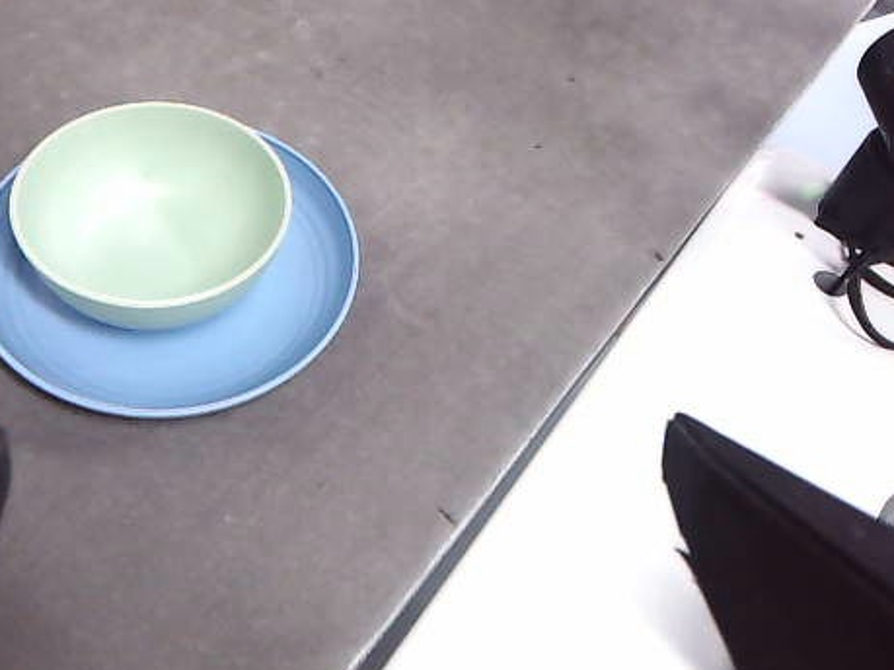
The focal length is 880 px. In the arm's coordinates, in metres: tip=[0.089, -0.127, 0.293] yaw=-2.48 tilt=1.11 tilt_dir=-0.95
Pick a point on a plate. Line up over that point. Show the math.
Plate: pixel (297, 330)
Spot straight below the gripper: below the image
Offset right in the image ≈ -0.003 m
Offset up in the image ≈ 0.215 m
Image right, in the arm's axes = (cos(yaw), sin(yaw)) = (cos(-2.48), sin(-2.48)) = (-0.789, -0.614)
Image up, in the arm's axes = (-sin(yaw), cos(yaw)) = (0.614, -0.789)
Move = offset right · image right + offset up · image up = -0.003 · (-0.789, -0.614) + 0.215 · (0.614, -0.789) = (0.134, -0.168) m
Goal = tip + move = (0.089, -0.127) + (0.134, -0.168) = (0.223, -0.295) m
Distance to move = √(0.134² + (-0.168)²) = 0.215 m
Lined up already (within 0.02 m)? 0.215 ≥ 0.02, so no
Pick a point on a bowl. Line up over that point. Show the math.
Bowl: pixel (150, 209)
Spot straight below the gripper: below the image
Offset right in the image ≈ -0.090 m
Offset up in the image ≈ 0.289 m
Image right, in the arm's axes = (cos(yaw), sin(yaw)) = (cos(-2.48), sin(-2.48)) = (-0.789, -0.614)
Image up, in the arm's axes = (-sin(yaw), cos(yaw)) = (0.614, -0.789)
Move = offset right · image right + offset up · image up = -0.090 · (-0.789, -0.614) + 0.289 · (0.614, -0.789) = (0.248, -0.173) m
Goal = tip + move = (0.089, -0.127) + (0.248, -0.173) = (0.337, -0.300) m
Distance to move = √(0.248² + (-0.173)²) = 0.302 m
Lined up already (within 0.02 m)? 0.302 ≥ 0.02, so no
